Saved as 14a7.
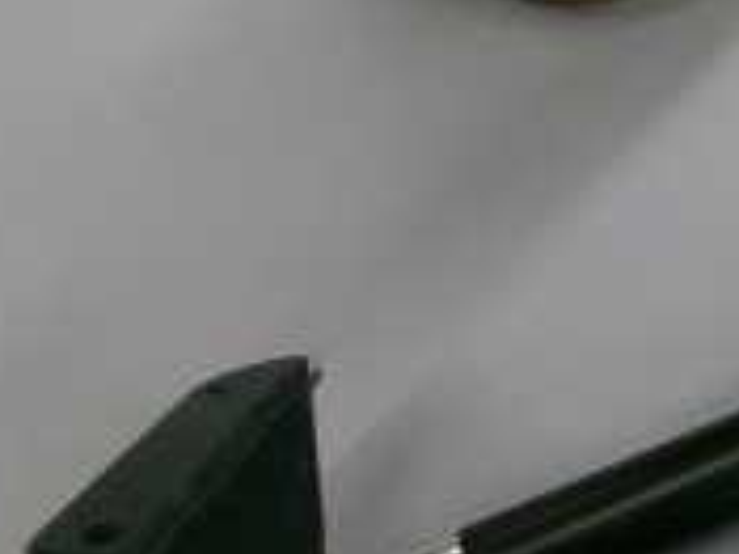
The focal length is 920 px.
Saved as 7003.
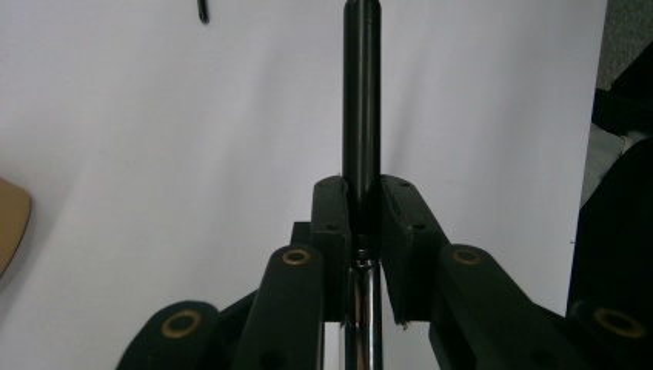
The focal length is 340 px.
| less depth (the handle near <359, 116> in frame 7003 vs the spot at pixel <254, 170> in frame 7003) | the handle near <359, 116> in frame 7003 |
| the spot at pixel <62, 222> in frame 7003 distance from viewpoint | 19.7 cm |
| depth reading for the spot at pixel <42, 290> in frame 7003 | 18.7 cm |
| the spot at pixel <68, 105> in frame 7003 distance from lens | 21.7 cm |
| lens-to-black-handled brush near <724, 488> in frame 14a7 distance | 9.5 cm |
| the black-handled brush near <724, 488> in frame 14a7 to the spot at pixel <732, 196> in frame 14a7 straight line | 4.1 cm |
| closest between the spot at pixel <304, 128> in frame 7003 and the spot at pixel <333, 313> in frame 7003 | the spot at pixel <333, 313> in frame 7003 |
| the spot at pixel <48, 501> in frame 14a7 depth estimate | 12.4 cm |
